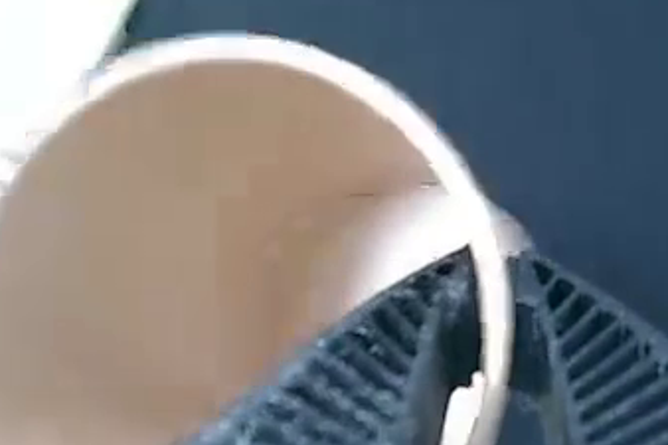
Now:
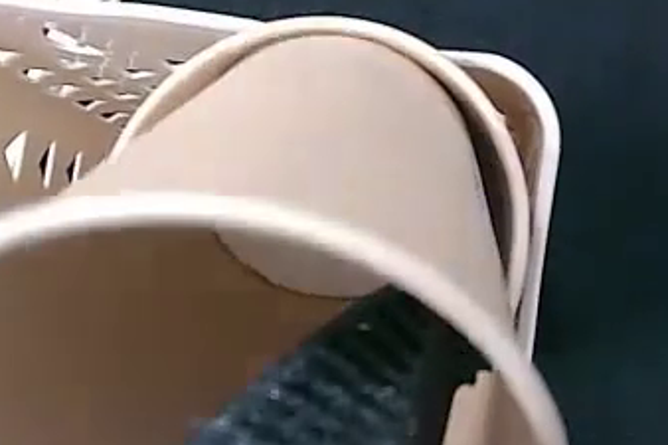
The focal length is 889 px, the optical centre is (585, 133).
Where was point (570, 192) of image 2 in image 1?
hidden
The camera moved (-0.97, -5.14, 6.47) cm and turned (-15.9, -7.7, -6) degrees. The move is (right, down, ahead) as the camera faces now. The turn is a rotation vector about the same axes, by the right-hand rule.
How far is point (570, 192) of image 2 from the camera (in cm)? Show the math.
Match in image 1: hidden, so can't triangulate
Estimated depth ~ 33.0 cm
